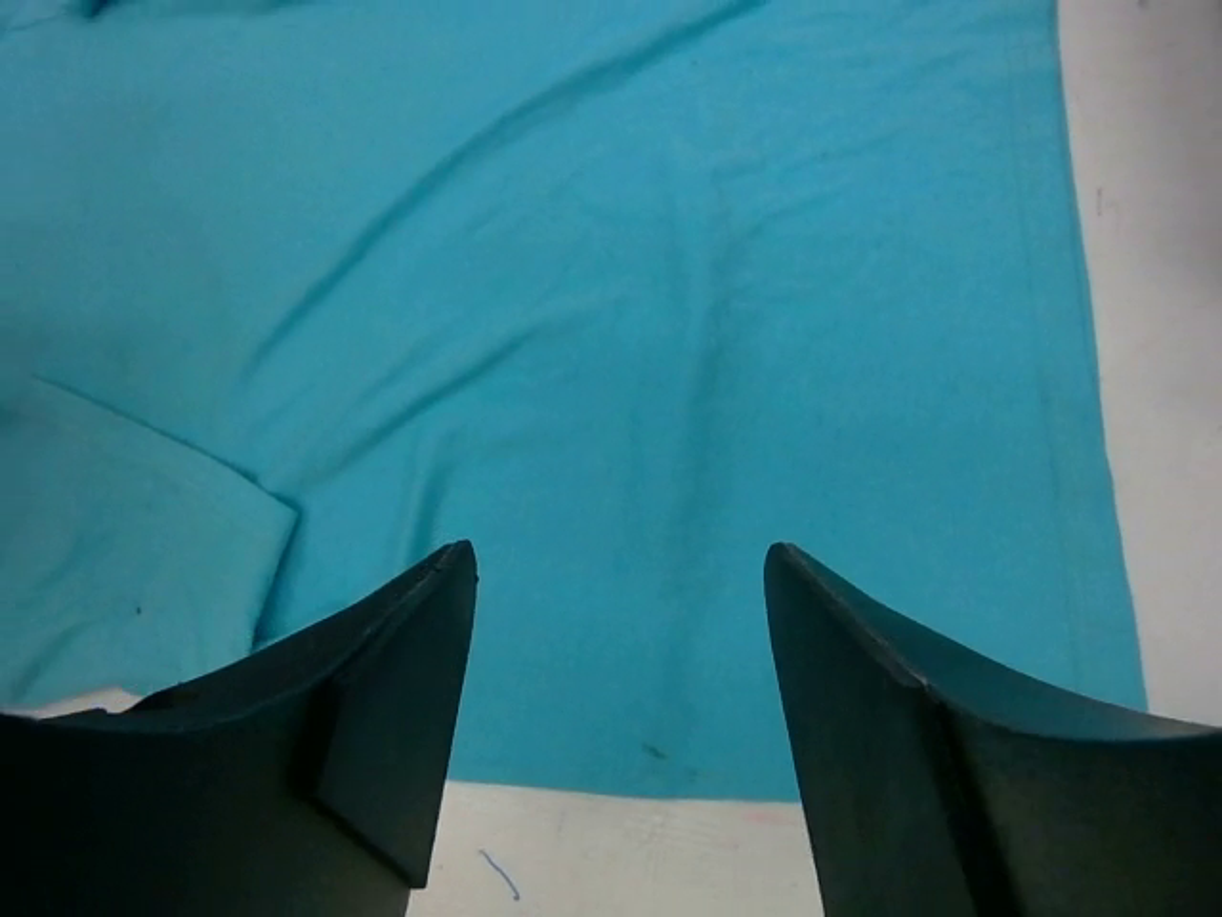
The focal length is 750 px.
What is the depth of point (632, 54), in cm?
33.3
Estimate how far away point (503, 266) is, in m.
0.331
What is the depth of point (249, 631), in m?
0.322
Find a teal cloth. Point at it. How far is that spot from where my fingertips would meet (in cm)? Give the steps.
Where the fingertips would meet: at (619, 561), depth ≈ 14.9 cm
Teal cloth: at (625, 295), depth ≈ 31.9 cm
Ahead = object depth − fingertip depth = 31.9 − 14.9 = 17.0 cm
Right of the fingertips ≈ 0.1 cm
Down from the fingertips ≈ -9.2 cm
Total distance = √(ahead² + right² + down²) = √(17.0² + 0.1² + (-9.2)²) = 19.3 cm
